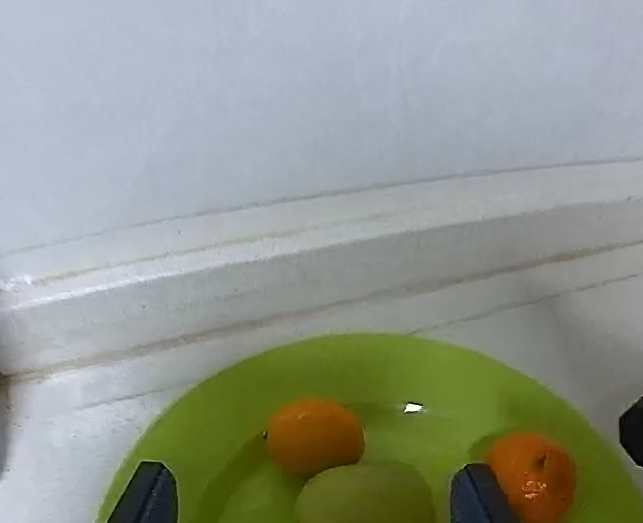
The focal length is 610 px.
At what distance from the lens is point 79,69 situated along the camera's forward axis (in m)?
0.213

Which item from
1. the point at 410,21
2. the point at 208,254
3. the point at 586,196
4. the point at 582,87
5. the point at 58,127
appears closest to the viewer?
the point at 58,127

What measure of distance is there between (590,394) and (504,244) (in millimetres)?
102

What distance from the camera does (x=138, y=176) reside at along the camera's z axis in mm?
252

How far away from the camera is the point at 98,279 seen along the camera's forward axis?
0.264m

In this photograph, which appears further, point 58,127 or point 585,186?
point 585,186

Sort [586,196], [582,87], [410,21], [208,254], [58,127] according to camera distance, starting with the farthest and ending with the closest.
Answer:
1. [586,196]
2. [582,87]
3. [208,254]
4. [410,21]
5. [58,127]

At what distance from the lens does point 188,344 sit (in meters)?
0.297

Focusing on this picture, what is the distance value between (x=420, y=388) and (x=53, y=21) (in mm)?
217

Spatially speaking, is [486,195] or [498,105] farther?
[486,195]

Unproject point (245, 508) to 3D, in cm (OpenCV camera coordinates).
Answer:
(-3.0, 9.6, 22.1)

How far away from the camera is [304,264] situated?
30.0 cm

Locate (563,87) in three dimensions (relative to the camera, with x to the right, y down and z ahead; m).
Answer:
(0.133, -0.099, 0.307)

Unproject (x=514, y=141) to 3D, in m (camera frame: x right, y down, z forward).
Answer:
(0.107, -0.068, 0.320)

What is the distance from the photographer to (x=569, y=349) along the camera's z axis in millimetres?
311

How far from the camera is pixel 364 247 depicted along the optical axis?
30.7cm

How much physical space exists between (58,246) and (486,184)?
0.226 meters

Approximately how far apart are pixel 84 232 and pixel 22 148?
5.1cm

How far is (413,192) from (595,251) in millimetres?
158

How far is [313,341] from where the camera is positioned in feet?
0.897

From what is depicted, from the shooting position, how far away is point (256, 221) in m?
0.289

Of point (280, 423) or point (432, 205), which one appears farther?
point (432, 205)

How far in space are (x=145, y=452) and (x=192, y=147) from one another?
0.422 feet
